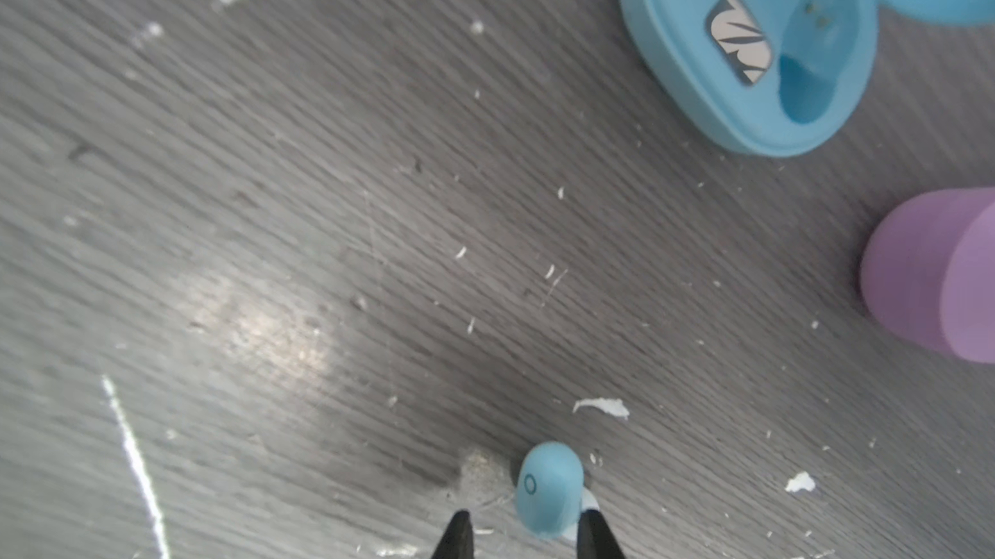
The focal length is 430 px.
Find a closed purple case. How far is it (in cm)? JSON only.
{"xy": [994, 277], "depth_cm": 10.1}
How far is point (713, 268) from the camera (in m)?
0.111
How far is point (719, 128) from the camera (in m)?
0.089
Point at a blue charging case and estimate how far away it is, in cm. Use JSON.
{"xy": [748, 31], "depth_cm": 8.3}
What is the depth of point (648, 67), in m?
0.096
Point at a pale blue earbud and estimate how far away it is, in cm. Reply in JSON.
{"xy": [549, 491], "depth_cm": 10.1}
